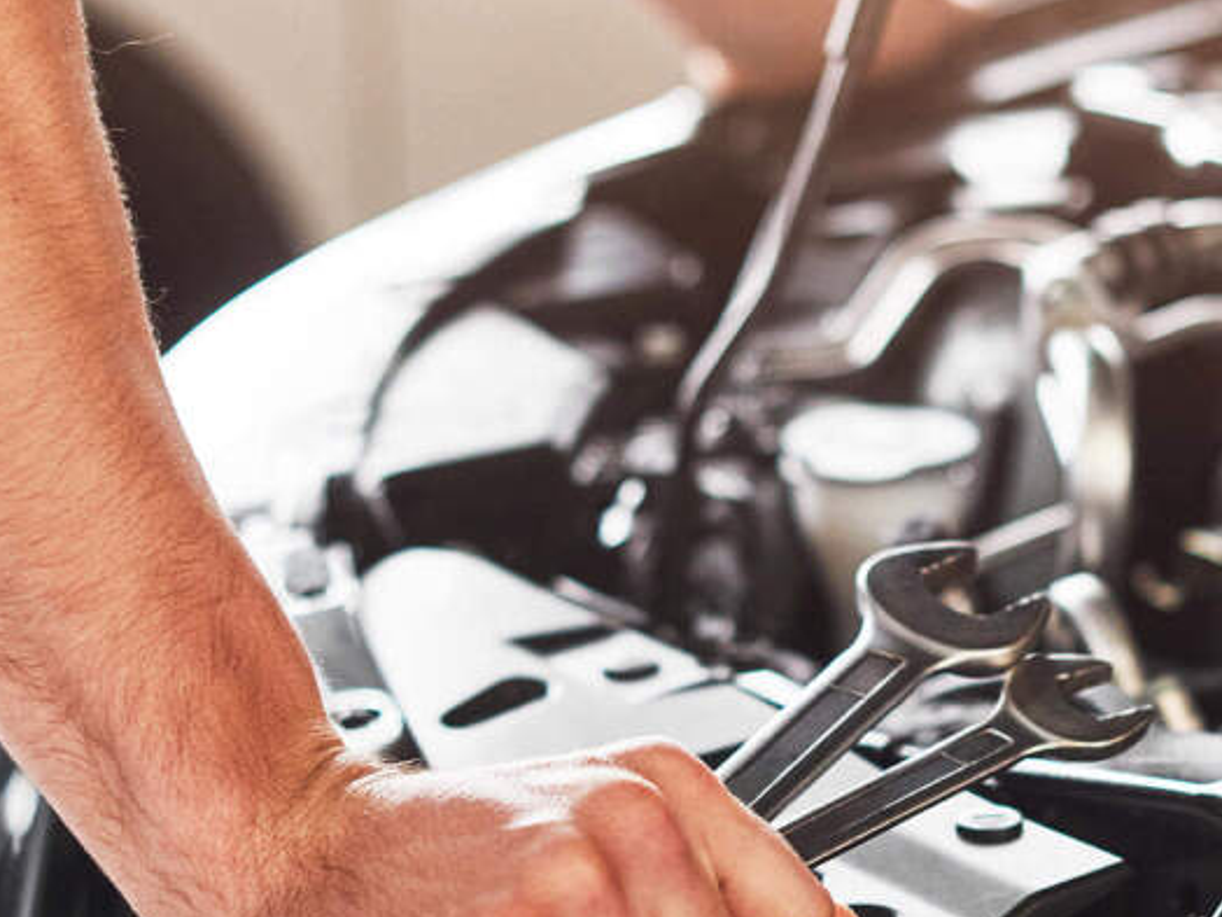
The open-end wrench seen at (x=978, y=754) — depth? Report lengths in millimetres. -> 641 millimetres
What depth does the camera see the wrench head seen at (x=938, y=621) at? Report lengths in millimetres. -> 669 millimetres
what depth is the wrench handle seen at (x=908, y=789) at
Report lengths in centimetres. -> 62.9 centimetres
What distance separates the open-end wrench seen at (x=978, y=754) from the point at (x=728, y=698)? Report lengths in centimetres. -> 9.1 centimetres
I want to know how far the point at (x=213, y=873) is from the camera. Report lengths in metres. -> 0.598 metres
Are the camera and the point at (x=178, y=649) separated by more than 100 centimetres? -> nope
